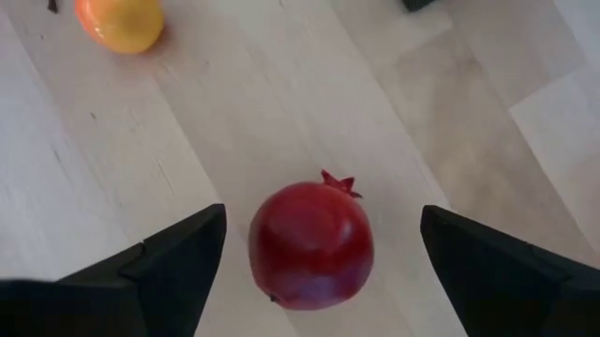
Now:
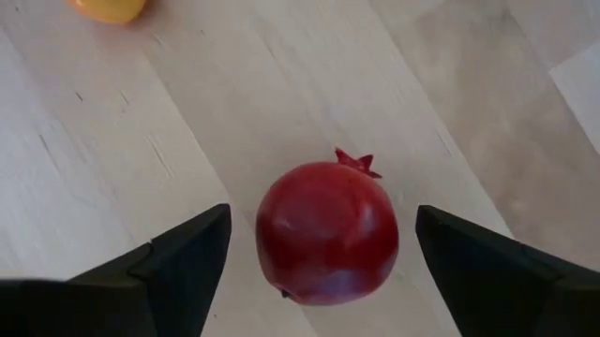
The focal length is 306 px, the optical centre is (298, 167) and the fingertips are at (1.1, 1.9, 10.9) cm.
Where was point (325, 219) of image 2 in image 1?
[310, 232]
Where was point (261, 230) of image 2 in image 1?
[253, 242]
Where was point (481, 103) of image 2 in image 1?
[451, 135]
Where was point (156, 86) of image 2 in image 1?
[163, 109]
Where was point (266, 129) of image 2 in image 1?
[261, 151]
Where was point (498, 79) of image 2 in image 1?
[465, 114]
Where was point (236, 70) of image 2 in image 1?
[237, 97]
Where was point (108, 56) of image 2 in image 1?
[121, 81]
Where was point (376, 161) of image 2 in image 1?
[357, 183]
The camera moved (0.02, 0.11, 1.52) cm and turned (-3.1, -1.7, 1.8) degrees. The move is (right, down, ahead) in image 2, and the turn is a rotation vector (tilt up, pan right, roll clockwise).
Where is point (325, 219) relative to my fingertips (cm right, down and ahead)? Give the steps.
Same point in image 1: (310, 232)
Lens distortion: small
With the camera's turn undone = (310, 232) rotated by (3.1, 1.7, -1.8) degrees = (321, 214)
Parallax in y = 214 - 219 = -5 px, too small to triangulate
Depth ≈ 8.7 cm
Right of the camera = (x - centre x) · depth / focal length = (325 - 298) · 8.7 / 306 = 0.8 cm
Down from the camera = (y - centre y) · depth / focal length = (219 - 167) · 8.7 / 306 = 1.5 cm
Offset = (right, down, depth) - fingertips = (0.8, 1.5, 8.7) - (1.1, 1.9, 10.9) = (-0.3, -0.4, -2.2) cm
Between the fingers? maybe
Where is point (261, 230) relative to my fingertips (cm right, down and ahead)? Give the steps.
Same point in image 1: (253, 242)
Lens distortion: small
With the camera's turn undone = (253, 242) rotated by (3.1, 1.7, -1.8) degrees = (265, 226)
Parallax in x = 265 - 261 = 4 px, too small to triangulate
Depth ≈ 9.7 cm
Right of the camera = (x - centre x) · depth / focal length = (261 - 298) · 9.7 / 306 = -1.2 cm
Down from the camera = (y - centre y) · depth / focal length = (230 - 167) · 9.7 / 306 = 2.0 cm
Offset = (right, down, depth) - fingertips = (-1.2, 2.0, 9.7) - (1.1, 1.9, 10.9) = (-2.3, 0.1, -1.2) cm
Between the fingers? maybe
